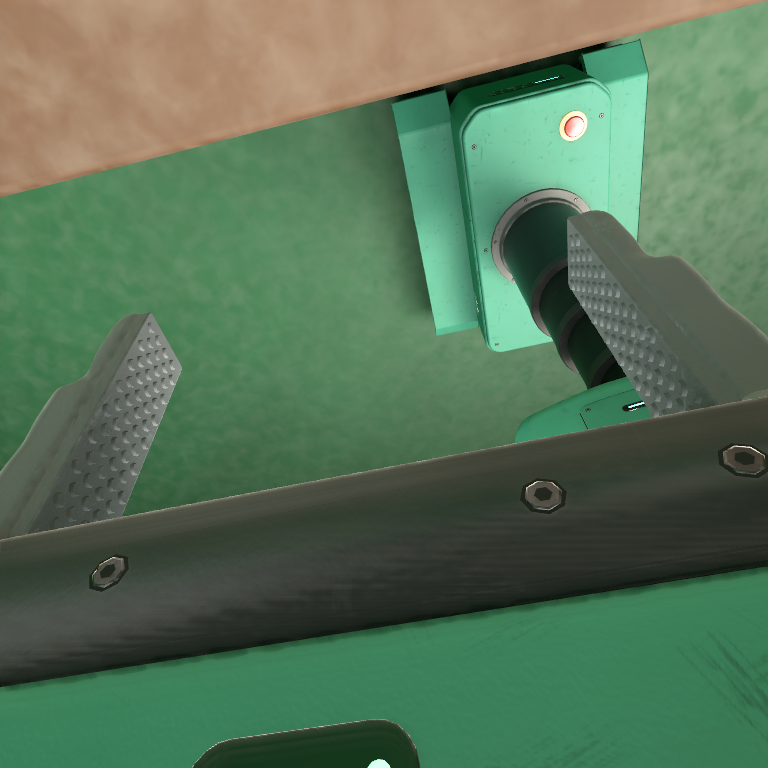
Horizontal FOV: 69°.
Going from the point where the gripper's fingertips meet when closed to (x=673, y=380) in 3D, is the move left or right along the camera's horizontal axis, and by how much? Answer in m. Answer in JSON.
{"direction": "right", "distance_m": 0.056}

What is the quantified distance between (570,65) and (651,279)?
3.961ft

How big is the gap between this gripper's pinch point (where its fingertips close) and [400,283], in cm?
124.5

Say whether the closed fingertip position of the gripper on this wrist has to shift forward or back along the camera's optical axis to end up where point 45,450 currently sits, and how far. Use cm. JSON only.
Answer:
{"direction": "back", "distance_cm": 4.2}

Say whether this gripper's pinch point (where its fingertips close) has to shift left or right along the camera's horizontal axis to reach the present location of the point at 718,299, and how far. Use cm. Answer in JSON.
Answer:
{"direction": "right", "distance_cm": 6.7}

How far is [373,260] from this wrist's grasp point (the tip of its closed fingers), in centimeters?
121.3

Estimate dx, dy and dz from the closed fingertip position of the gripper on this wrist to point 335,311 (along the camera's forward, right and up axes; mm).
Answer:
(1262, -117, 161)

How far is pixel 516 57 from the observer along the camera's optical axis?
0.454 m

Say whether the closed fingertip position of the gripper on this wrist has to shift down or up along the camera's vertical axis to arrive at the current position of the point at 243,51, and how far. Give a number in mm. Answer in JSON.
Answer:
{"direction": "up", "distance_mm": 240}

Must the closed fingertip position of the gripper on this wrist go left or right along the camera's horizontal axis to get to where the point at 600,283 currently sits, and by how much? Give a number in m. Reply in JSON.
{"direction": "right", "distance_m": 0.054}

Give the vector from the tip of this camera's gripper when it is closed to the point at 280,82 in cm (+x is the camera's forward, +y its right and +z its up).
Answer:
(30.4, -7.8, 22.3)

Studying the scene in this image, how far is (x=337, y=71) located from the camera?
17.79 inches

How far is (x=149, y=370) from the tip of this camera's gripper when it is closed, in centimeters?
5.8

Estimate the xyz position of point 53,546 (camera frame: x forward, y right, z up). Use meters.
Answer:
(0.070, -0.042, -0.021)

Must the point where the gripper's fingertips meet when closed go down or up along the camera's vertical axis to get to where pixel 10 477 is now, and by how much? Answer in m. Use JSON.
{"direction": "down", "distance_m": 0.041}

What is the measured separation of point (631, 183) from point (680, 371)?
1.192 m

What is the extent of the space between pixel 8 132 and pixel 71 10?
117mm

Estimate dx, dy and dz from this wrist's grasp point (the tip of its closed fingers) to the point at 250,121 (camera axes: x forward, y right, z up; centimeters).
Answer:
(32.1, -10.7, 19.9)

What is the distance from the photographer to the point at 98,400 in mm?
120

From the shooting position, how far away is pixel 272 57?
0.443 m
